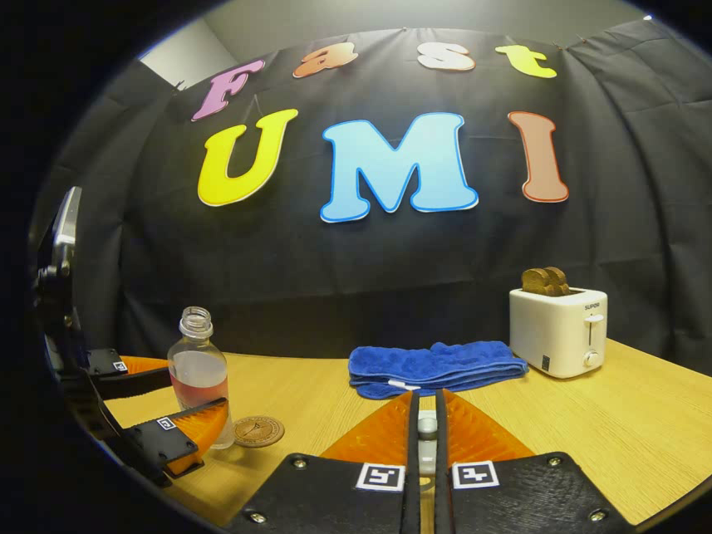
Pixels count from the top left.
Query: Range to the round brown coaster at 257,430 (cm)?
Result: Roughly 29.8 cm
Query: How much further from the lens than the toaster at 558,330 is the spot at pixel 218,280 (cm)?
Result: Roughly 37.7 cm
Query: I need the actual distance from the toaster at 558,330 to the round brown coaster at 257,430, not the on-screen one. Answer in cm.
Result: Roughly 49.9 cm
